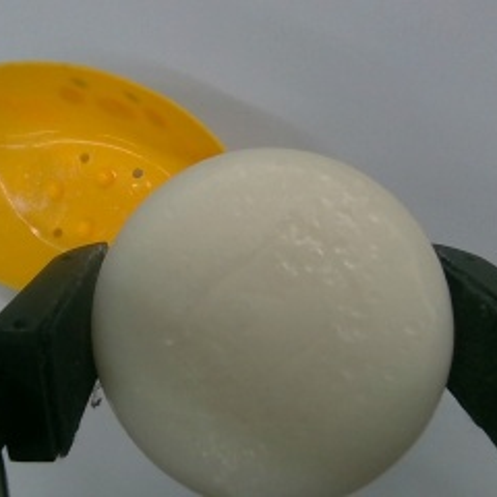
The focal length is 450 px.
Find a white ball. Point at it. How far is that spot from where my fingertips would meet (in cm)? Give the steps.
Where the fingertips would meet: at (262, 282), depth ≈ 11.2 cm
White ball: at (274, 319), depth ≈ 7.6 cm
Ahead = object depth - fingertip depth = 7.6 - 11.2 = -3.6 cm
Right of the fingertips ≈ -0.1 cm
Down from the fingertips ≈ 0.4 cm
Straight-line distance = √(ahead² + right² + down²) = √((-3.6)² + (-0.1)² + 0.4²) = 3.6 cm
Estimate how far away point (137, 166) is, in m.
0.176
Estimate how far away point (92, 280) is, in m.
0.087
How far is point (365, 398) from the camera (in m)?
0.075
